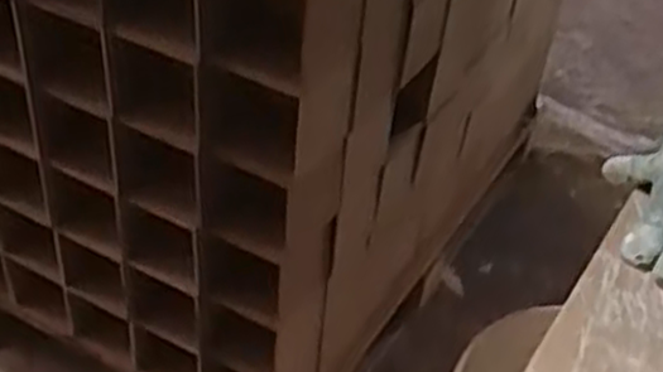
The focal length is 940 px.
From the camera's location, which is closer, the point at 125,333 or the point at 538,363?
the point at 538,363

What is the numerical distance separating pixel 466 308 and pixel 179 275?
0.680m

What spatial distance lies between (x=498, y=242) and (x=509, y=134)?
8.20 inches

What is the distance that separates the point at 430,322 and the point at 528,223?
34.5 centimetres

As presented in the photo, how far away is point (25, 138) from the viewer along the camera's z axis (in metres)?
1.142

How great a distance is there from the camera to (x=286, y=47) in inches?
32.93

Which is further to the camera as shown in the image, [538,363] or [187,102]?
[187,102]

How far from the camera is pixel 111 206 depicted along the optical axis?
1104mm

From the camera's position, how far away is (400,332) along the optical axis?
1.559 metres

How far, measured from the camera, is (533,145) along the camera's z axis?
189.1 cm

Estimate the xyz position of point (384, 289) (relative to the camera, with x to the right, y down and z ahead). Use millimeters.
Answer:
(79, 154, 1396)

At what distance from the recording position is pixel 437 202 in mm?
1461

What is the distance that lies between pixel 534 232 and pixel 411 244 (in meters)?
0.487

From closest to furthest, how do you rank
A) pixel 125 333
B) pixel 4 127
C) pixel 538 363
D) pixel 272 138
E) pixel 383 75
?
1. pixel 538 363
2. pixel 272 138
3. pixel 383 75
4. pixel 4 127
5. pixel 125 333

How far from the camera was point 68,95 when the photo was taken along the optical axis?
3.449 feet

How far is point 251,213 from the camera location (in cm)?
100.3

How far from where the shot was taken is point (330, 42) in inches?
34.86

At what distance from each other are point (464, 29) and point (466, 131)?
0.836 feet

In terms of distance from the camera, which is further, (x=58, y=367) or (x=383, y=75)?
(x=58, y=367)

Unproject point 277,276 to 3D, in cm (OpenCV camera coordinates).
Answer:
(-6.0, 10.1, 104.2)

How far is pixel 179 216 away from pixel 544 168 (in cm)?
103.3

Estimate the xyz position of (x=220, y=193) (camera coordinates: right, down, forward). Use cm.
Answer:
(-11.9, 0.8, 101.0)

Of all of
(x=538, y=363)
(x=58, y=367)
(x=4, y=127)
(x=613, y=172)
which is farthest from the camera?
(x=58, y=367)
